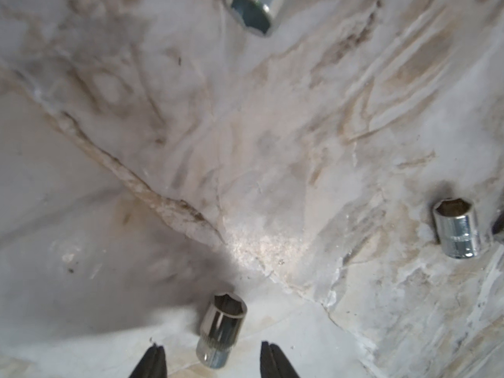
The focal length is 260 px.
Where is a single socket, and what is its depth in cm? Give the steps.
Location: (222, 330)
Edge pixels: (200, 323), (237, 336)
Apparent span = √((237 - 200)² + (336 - 323)²) = 39 px
Real span ≈ 1.5 cm
Distance from the camera = focal length × real span / apparent span = 260 × 1.5 / 39 = 10.0 cm
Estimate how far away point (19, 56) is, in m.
0.07
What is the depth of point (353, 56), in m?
0.09
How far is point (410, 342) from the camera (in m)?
0.15
